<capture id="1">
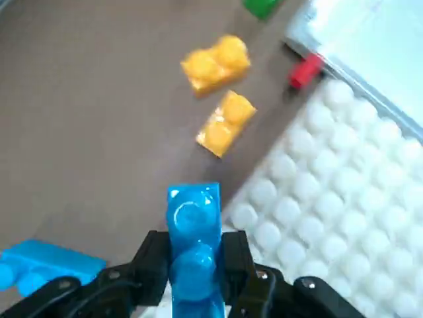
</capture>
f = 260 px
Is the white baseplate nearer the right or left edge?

Right.

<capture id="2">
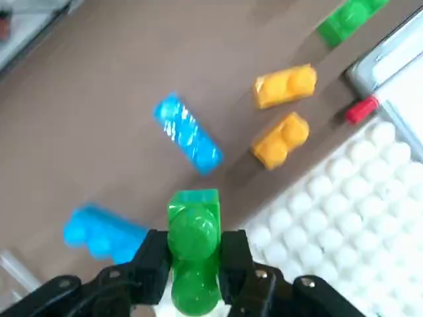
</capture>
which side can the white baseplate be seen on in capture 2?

Right.

